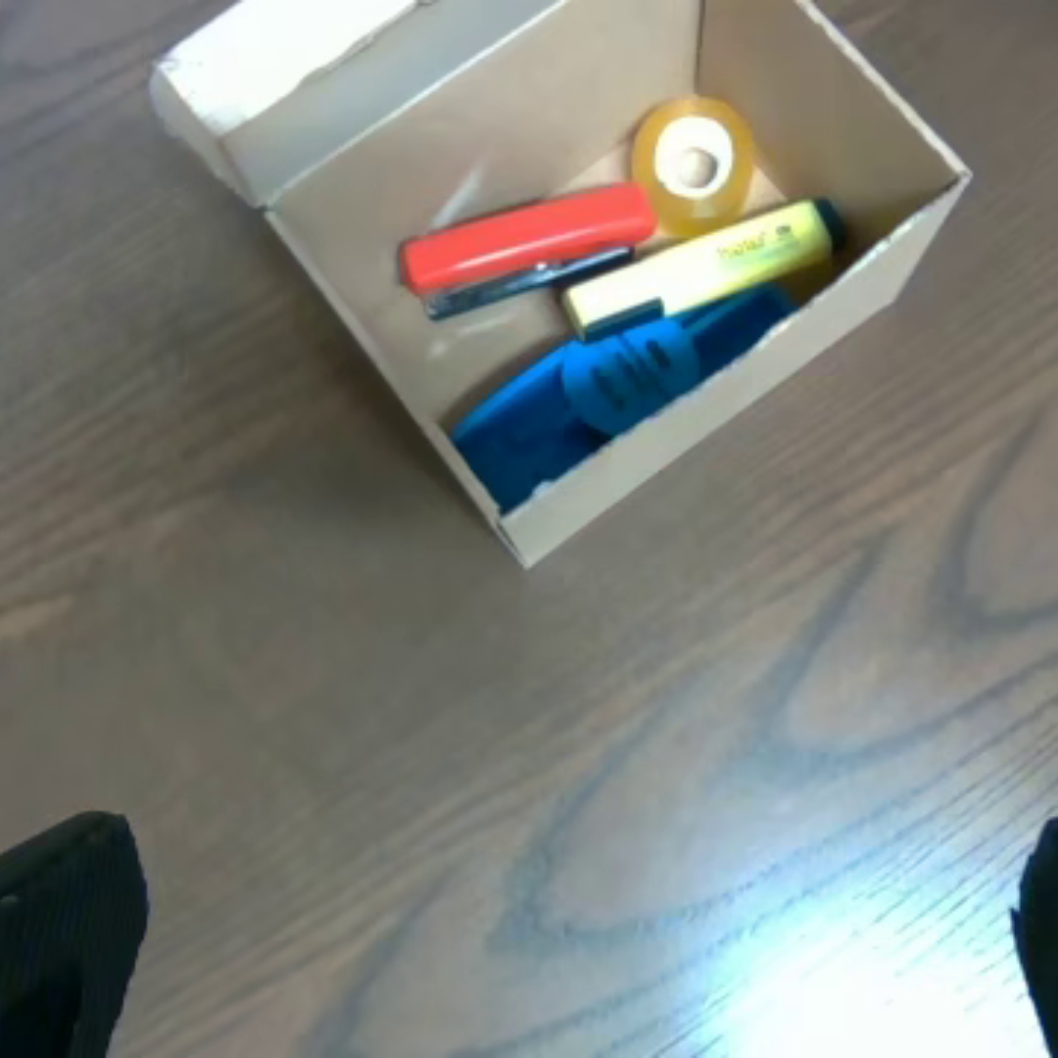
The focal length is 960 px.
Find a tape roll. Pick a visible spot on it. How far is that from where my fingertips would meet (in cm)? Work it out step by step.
Where the fingertips would meet: at (561, 868), depth: about 9.5 cm
Tape roll: at (692, 160), depth: about 40.3 cm
Ahead = object depth - fingertip depth = 40.3 - 9.5 = 30.8 cm
Right of the fingertips: about 5.2 cm
Down from the fingertips: about -19.0 cm
Total distance = sqrt(ahead^2 + right^2 + down^2) = sqrt(30.8^2 + 5.2^2 + (-19.0)^2) = 36.6 cm
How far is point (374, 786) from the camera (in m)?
0.373
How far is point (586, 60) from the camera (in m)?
0.348
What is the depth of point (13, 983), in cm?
7.6
